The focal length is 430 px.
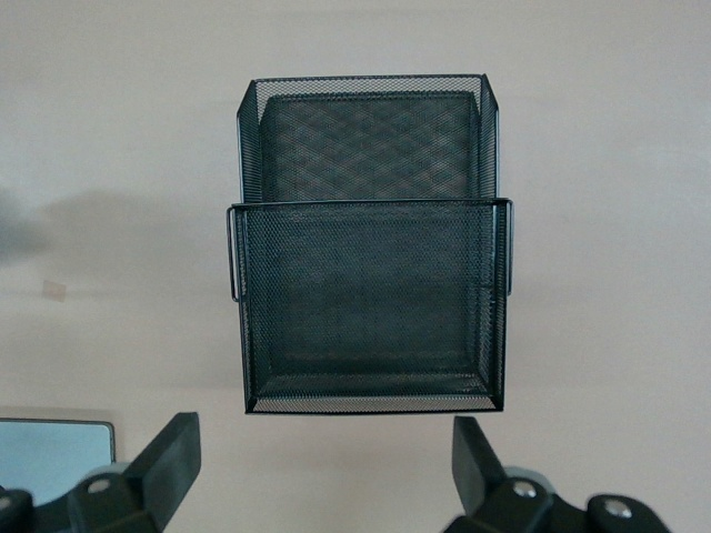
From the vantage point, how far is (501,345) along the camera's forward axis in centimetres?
39.9

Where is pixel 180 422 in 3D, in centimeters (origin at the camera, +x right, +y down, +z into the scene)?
(-5.8, 5.0, 13.9)

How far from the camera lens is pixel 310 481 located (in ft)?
1.893

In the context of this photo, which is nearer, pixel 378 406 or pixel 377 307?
pixel 378 406

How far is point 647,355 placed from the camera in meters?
0.549

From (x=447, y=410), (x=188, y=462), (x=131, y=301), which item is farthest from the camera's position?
(x=131, y=301)

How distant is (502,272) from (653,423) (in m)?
0.360

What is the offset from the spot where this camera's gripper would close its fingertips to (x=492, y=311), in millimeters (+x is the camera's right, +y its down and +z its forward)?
(142, -18, 256)

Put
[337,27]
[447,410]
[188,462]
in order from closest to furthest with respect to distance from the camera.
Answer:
[188,462], [447,410], [337,27]

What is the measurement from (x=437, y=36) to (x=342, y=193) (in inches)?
8.59

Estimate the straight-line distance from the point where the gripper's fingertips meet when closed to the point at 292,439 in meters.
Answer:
0.447

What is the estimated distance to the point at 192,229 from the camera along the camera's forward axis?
1.774ft

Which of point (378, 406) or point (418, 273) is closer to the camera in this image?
point (378, 406)

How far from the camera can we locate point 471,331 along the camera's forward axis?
1.724ft

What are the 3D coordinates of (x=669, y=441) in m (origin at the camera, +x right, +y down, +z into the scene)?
(0.411, 0.229, 0.562)

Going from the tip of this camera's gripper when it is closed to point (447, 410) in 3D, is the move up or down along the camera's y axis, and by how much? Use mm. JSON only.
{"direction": "down", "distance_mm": 75}

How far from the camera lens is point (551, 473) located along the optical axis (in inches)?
22.44

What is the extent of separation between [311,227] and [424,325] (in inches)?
7.47

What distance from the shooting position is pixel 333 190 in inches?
20.90

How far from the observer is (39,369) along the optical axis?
567 millimetres

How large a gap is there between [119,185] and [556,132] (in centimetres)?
54.4

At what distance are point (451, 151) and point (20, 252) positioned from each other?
56.2 cm

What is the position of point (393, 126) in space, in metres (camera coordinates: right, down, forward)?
(0.043, -0.173, 0.521)

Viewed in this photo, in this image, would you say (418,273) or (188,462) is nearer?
(188,462)

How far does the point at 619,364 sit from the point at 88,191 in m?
0.713

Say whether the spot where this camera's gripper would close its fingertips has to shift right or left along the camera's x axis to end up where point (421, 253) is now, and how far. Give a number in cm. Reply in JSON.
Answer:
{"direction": "right", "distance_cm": 9.0}

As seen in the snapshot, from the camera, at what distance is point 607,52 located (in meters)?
0.508
